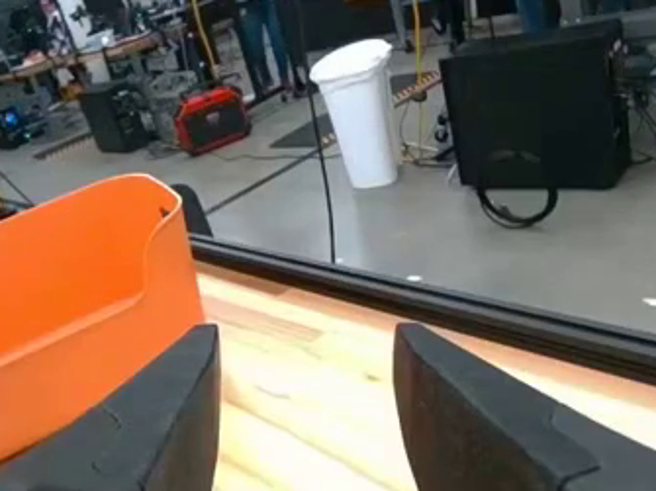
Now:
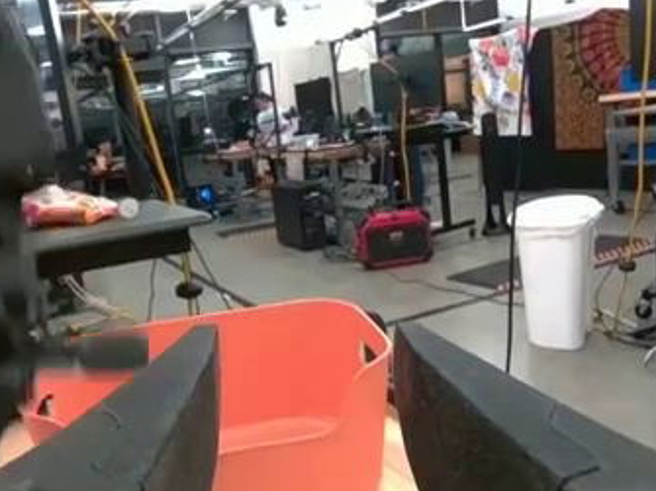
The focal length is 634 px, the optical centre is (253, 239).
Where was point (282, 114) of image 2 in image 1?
[70, 16]
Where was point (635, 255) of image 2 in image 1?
[427, 87]
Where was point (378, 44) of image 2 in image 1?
out of view
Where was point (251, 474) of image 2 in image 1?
[63, 362]
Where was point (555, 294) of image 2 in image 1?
[365, 138]
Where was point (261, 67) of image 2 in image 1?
out of view
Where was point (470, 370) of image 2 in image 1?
on the gripper
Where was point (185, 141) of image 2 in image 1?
out of view
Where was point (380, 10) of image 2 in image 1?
out of view
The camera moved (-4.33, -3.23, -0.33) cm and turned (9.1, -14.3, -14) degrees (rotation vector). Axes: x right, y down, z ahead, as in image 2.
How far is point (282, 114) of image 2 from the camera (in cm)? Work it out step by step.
Same point in image 1: (70, 16)
Lens distortion: small
Without the rotation = (70, 16) rotated by (-9.1, 14.3, 14) degrees = (279, 112)
Parallax in x = 279 - 282 = -3 px, too small to triangulate
Depth: about 564.3 cm
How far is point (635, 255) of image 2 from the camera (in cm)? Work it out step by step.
Same point in image 1: (427, 87)
Lens distortion: small
Without the rotation = (427, 87) rotated by (-9.1, 14.3, 14) degrees = (630, 250)
Parallax in x = 630 - 635 = -5 px, too small to triangulate
Depth: about 316.3 cm
